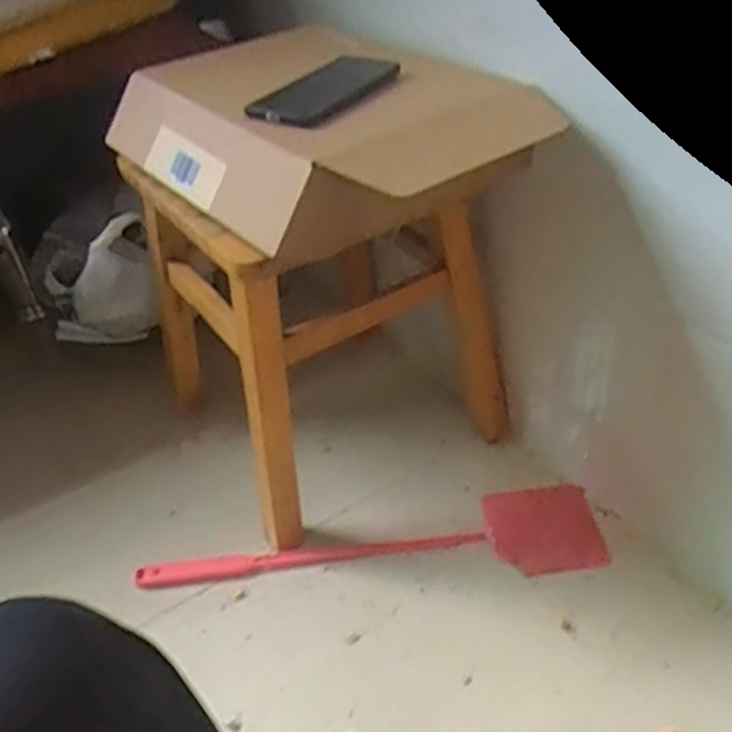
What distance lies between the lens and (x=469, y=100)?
718 mm

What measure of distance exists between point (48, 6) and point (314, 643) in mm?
855

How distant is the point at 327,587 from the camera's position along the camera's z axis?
0.865m

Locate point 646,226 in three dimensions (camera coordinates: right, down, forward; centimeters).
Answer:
(24.9, -12.4, 68.3)

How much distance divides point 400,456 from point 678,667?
40.8cm

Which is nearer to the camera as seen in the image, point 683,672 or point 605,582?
point 683,672

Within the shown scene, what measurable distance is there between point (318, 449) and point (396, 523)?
0.528ft

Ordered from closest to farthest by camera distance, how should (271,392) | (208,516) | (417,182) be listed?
(417,182), (271,392), (208,516)

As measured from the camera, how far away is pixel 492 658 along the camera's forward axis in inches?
30.45

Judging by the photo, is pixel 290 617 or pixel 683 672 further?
pixel 290 617

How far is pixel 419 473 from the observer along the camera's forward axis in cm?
98.9

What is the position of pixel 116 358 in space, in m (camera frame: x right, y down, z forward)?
(-0.407, -0.012, 1.258)

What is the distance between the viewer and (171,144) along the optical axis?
2.537ft

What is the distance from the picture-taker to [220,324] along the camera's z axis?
0.896 metres

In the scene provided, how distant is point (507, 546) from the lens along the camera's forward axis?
880mm

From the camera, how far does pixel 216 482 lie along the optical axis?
99.7 cm

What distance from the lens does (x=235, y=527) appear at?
94.6 centimetres

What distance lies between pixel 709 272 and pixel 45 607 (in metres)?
0.593

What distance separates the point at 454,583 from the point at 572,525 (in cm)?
16.4

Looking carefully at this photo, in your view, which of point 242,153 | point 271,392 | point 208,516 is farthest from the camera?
point 208,516

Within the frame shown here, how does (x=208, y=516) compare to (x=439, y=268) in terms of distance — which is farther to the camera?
(x=208, y=516)

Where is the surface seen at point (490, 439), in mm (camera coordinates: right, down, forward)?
(164, 96, 1012)
